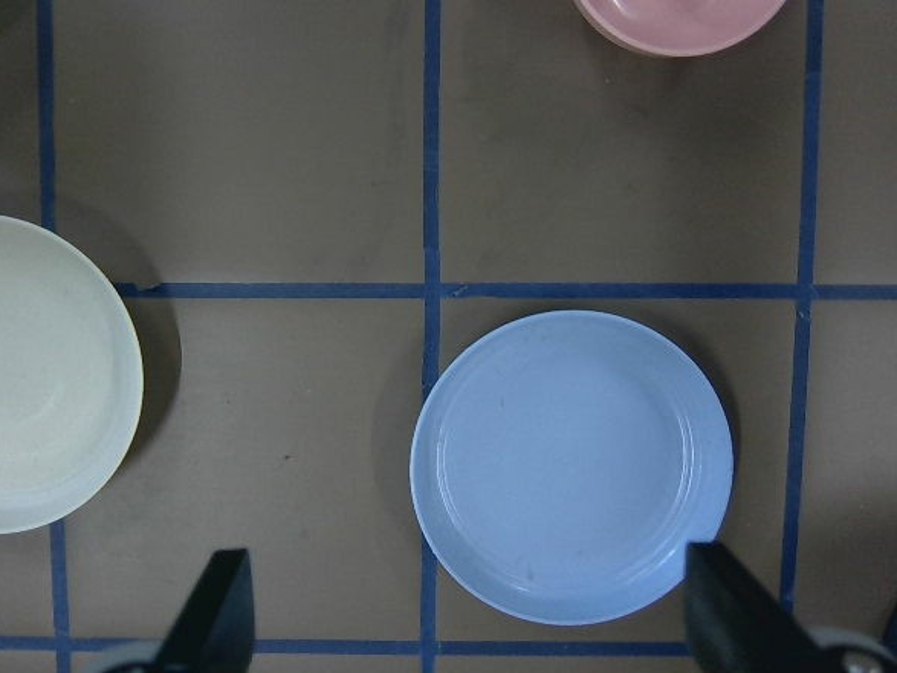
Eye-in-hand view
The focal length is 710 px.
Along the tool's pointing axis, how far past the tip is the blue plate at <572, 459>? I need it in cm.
roughly 30.0 centimeters
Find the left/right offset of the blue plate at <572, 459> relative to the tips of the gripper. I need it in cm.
right by 9.3 centimeters
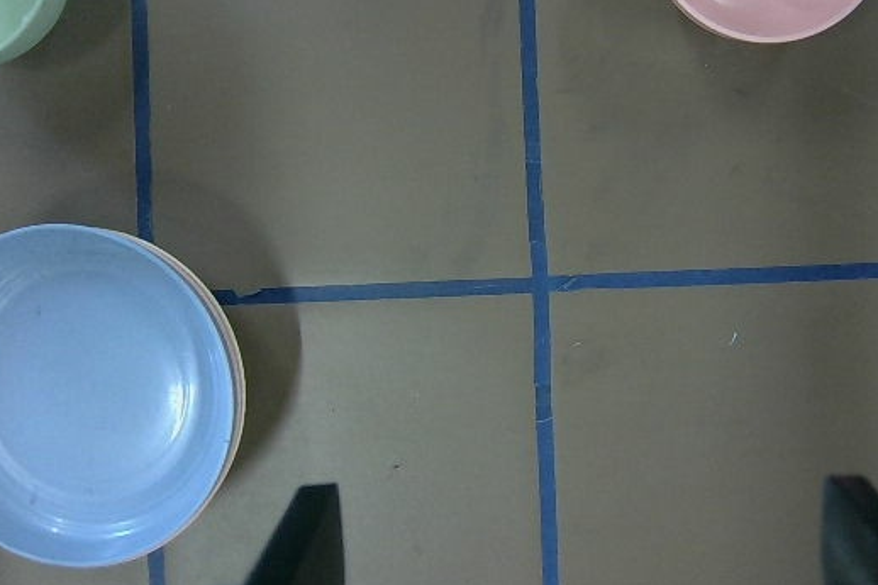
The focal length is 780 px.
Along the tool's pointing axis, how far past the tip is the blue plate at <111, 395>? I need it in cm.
roughly 32.1 centimeters
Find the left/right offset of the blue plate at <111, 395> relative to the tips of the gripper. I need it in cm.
left by 26.7 centimeters
